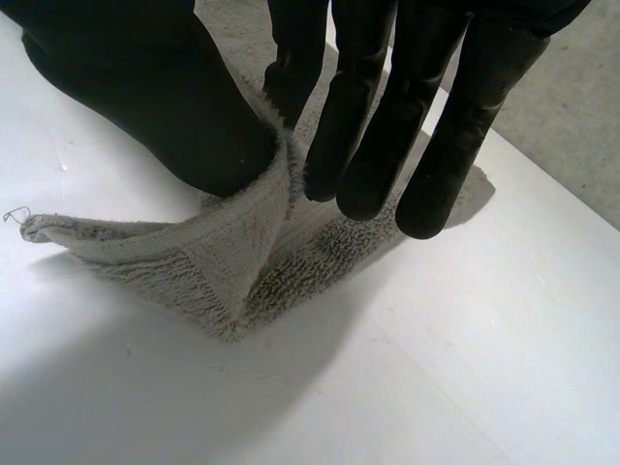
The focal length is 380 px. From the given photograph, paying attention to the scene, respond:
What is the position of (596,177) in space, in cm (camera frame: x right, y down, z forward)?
(43.3, -7.7, 56.5)

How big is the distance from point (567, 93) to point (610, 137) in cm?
8.7

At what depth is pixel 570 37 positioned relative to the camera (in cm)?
53.0

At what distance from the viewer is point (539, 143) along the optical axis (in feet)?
1.946

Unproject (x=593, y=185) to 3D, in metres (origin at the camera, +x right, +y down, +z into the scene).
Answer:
(0.433, -0.066, 0.571)

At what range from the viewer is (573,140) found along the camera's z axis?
0.566m

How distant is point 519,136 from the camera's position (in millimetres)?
604

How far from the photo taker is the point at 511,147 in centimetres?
60.2

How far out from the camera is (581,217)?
1.710 feet

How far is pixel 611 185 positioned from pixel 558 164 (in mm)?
76

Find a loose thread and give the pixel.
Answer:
(15, 214)

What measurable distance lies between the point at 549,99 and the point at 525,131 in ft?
0.178

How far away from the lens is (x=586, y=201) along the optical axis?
578mm

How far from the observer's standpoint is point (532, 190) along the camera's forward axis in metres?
0.499

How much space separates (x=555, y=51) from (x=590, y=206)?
0.774 ft
